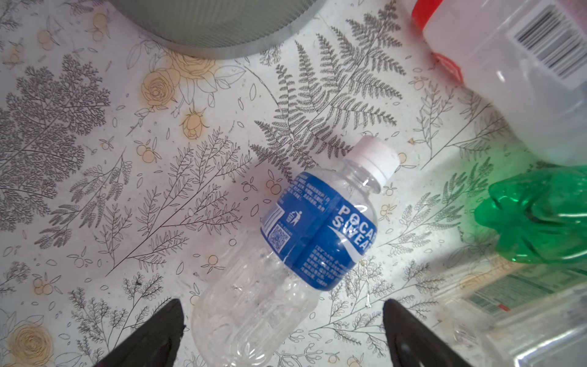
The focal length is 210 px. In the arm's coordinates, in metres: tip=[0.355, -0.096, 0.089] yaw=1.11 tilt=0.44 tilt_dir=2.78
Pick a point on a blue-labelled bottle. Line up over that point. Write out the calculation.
Blue-labelled bottle: pixel (316, 235)
Spot straight below the gripper: (287, 253)
Gap right in the picture ~ 0.017 m
Gap up in the picture ~ 0.029 m
Picture right, in the arm's axes = (cos(yaw), sin(yaw)) = (cos(1.11), sin(1.11)) = (0.445, 0.896)
Picture up, in the arm's axes = (-sin(yaw), cos(yaw)) = (-0.896, 0.445)
Move = gap right * picture right + gap up * picture up = 0.017 * (0.445, 0.896) + 0.029 * (-0.896, 0.445) = (-0.018, 0.028) m
Goal = tip + move = (0.355, -0.096) + (-0.018, 0.028) = (0.337, -0.068) m
Distance to move = sqrt((-0.018)**2 + 0.028**2) = 0.033 m
Lined up before the move (within 0.02 m)? 0.033 >= 0.02, so no
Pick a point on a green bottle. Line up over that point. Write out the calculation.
Green bottle: pixel (518, 209)
Spot straight below the gripper: (287, 253)
Gap right in the picture ~ 0.153 m
Gap up in the picture ~ 0.040 m
Picture right, in the arm's axes = (cos(yaw), sin(yaw)) = (cos(1.11), sin(1.11)) = (0.445, 0.896)
Picture up, in the arm's axes = (-sin(yaw), cos(yaw)) = (-0.896, 0.445)
Move = gap right * picture right + gap up * picture up = 0.153 * (0.445, 0.896) + 0.040 * (-0.896, 0.445) = (0.032, 0.155) m
Goal = tip + move = (0.355, -0.096) + (0.032, 0.155) = (0.387, 0.059) m
Distance to move = sqrt(0.032**2 + 0.155**2) = 0.158 m
Lined up before the move (within 0.02 m)? 0.158 >= 0.02, so no
